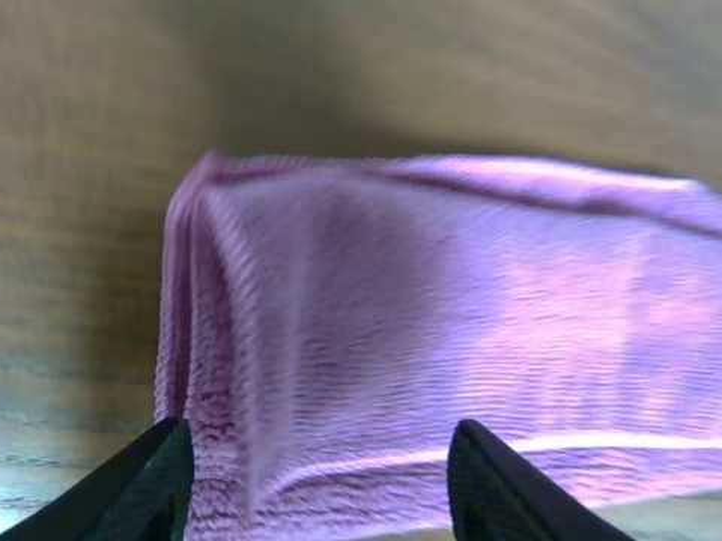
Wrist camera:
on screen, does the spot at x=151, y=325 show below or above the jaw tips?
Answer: above
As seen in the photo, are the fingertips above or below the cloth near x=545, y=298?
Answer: below
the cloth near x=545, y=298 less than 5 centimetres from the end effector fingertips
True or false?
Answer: false
